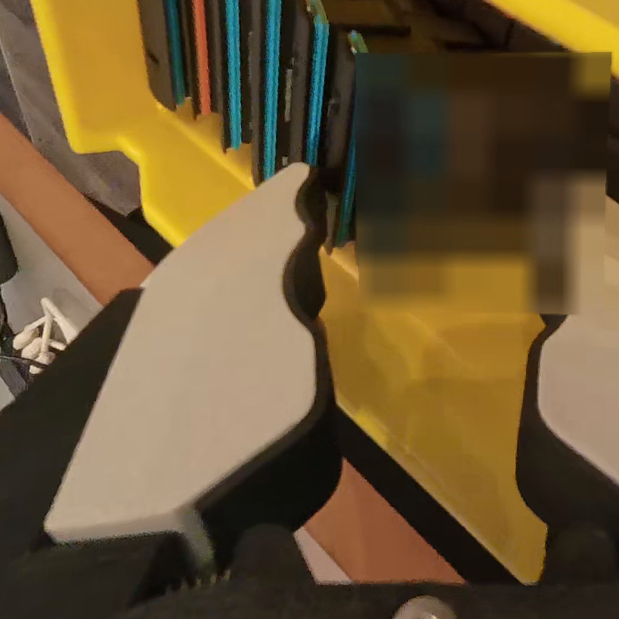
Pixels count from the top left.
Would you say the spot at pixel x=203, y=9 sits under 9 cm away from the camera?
no
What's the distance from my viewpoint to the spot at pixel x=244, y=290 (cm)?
9.5
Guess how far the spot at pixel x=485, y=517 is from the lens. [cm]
12.8
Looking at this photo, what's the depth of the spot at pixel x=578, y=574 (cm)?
5.7
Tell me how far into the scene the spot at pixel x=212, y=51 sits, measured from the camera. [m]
0.150
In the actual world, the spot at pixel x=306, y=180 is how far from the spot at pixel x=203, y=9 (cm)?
5.9
